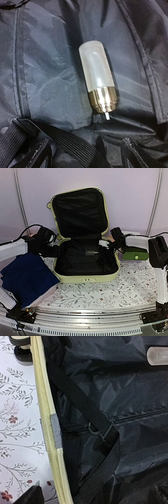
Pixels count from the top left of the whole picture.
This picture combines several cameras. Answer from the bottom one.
> Is the luggage wheel at column 22, row 339 sitting left or right of the fingertips?
Left
> How far must the end effector move forward until its tips are level with the luggage wheel at column 22, row 339 (centimetres)?
18.4 cm
> To aim at the luggage wheel at column 22, row 339, must I shift up or down in what my camera sees?
Up
